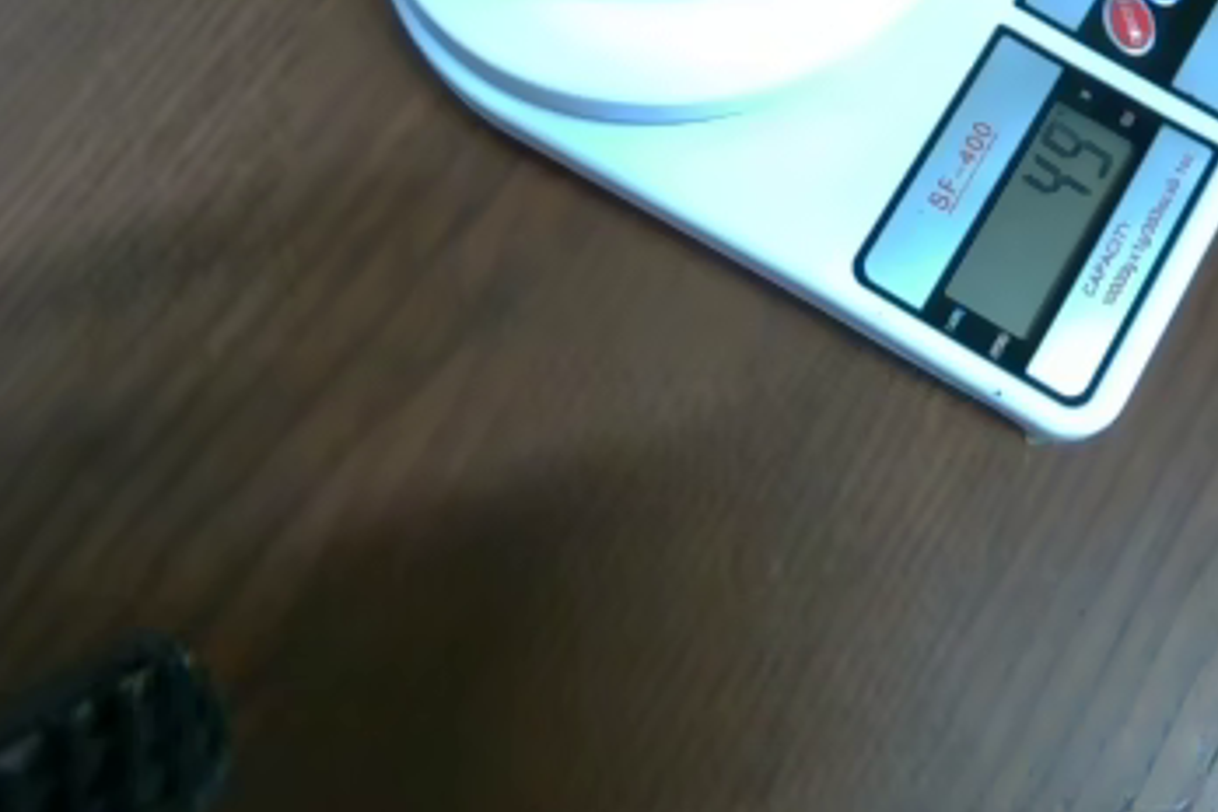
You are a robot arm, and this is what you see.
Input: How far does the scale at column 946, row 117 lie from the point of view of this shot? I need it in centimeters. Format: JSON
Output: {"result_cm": 24.7}
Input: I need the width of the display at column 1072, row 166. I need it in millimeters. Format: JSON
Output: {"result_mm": 20}
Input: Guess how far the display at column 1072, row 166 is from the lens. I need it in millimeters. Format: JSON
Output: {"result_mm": 243}
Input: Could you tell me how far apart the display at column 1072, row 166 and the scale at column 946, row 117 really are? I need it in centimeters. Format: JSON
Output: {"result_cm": 2.9}
